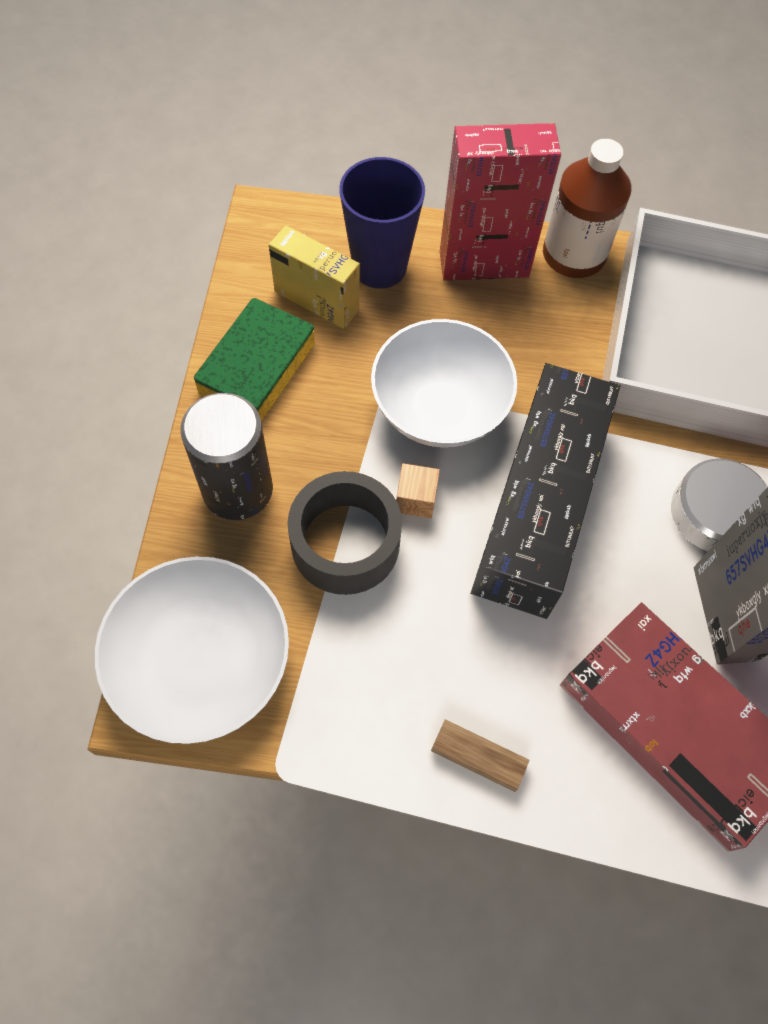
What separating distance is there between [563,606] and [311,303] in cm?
39.5

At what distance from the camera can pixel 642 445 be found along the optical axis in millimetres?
889

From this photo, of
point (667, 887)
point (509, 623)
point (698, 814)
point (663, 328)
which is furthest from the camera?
point (667, 887)

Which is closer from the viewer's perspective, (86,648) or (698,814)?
(698,814)

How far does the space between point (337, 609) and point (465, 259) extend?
388 millimetres

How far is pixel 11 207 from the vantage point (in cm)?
195.1

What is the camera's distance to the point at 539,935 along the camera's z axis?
1.389m

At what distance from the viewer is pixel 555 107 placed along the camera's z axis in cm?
211.7

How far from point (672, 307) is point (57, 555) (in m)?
1.143

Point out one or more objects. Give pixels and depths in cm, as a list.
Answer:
- block (417,490): 82.3 cm
- bowl (191,650): 78.9 cm

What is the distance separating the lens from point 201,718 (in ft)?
2.487

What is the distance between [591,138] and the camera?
207.9 centimetres

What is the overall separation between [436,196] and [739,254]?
1.140 metres

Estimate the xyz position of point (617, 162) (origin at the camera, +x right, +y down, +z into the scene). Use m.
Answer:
(0.218, -0.327, 0.857)

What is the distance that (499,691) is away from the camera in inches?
30.87

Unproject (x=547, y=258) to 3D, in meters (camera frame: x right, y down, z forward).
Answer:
(0.174, -0.270, 0.976)

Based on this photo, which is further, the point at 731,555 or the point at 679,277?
the point at 679,277

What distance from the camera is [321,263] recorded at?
88.0 cm
